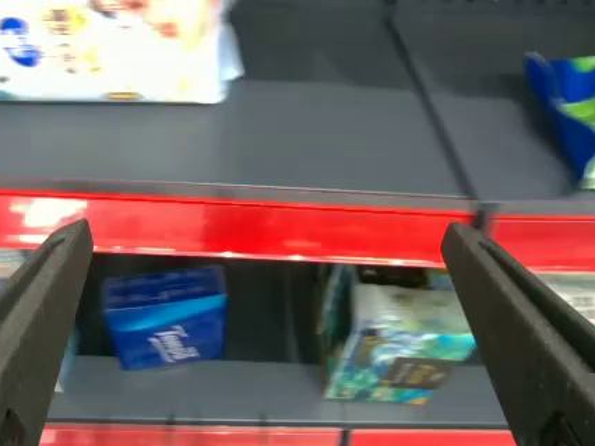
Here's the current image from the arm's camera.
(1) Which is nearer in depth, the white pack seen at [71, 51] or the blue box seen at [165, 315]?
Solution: the white pack
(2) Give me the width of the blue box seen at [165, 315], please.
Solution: 144 mm
